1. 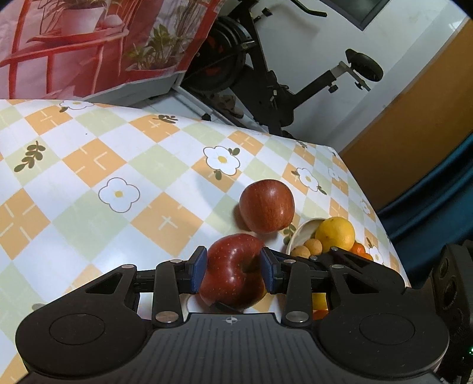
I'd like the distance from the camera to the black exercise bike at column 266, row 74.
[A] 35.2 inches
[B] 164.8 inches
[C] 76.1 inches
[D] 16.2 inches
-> A
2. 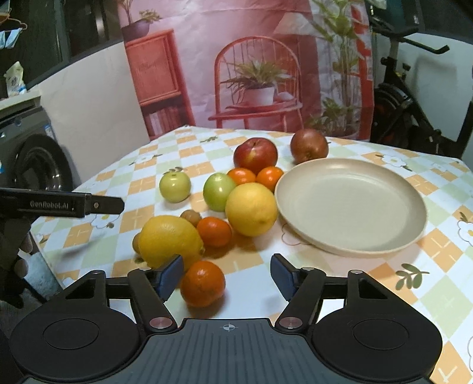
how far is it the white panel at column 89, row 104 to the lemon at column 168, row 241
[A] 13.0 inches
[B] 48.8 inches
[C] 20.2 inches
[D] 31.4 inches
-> B
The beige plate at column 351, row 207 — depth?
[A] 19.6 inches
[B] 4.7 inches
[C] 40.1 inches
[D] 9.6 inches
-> D
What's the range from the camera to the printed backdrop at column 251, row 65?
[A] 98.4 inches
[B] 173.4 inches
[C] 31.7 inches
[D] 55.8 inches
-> C
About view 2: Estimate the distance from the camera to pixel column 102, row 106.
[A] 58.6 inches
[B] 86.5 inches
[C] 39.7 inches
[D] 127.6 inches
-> C
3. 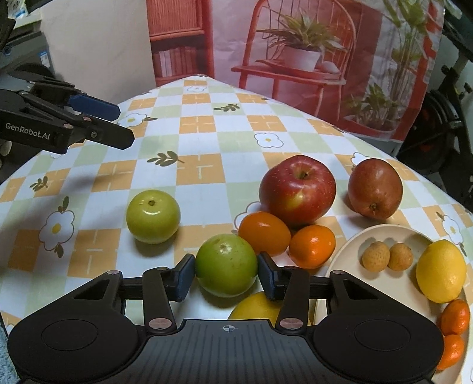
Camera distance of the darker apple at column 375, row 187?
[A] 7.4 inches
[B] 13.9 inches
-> A
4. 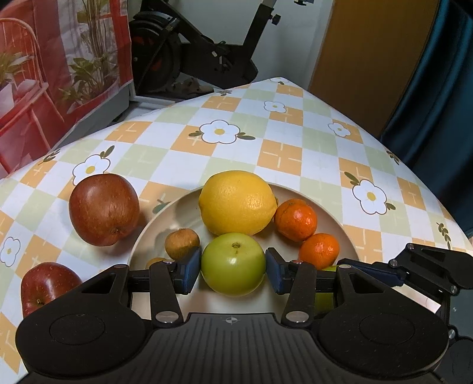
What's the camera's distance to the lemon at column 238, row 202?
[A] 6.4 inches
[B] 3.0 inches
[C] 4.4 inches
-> A
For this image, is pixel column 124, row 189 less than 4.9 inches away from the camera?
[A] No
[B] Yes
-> A
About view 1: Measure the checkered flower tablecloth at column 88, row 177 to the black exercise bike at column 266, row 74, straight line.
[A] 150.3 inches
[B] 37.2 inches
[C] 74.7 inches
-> B
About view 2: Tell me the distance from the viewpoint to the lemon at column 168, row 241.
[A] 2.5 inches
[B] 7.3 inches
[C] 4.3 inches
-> B
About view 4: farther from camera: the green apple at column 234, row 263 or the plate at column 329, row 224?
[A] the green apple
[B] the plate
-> B
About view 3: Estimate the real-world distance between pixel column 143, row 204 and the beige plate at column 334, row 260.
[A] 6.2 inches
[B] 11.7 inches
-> A
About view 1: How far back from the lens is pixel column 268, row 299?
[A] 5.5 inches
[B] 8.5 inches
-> B
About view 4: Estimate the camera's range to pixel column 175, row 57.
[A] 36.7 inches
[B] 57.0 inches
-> A
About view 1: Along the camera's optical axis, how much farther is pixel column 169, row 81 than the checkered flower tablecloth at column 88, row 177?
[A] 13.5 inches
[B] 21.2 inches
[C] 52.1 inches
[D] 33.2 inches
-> D
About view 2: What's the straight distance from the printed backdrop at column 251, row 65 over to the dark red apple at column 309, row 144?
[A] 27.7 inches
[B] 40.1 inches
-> A
